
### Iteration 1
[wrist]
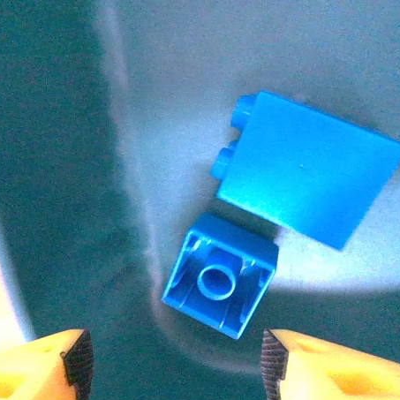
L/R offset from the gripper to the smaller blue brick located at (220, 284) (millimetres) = right: 16
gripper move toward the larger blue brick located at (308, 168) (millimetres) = right: 34, then up: 44, then forward: 19

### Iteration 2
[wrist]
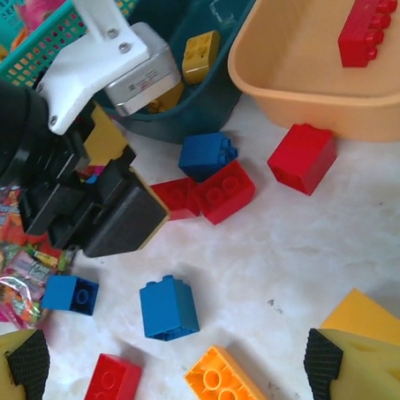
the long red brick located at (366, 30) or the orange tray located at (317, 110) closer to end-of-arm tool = orange tray
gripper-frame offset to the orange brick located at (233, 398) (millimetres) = right: 38, then down: 134, then forward: 83

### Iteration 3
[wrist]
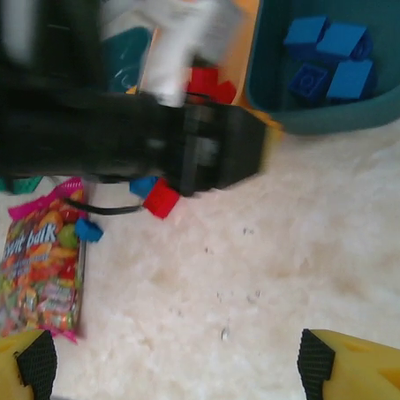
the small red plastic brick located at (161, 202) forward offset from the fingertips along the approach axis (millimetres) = 345
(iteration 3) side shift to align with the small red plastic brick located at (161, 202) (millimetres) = left: 18
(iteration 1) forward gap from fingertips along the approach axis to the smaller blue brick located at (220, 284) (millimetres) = 34
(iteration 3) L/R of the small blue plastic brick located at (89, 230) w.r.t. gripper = left
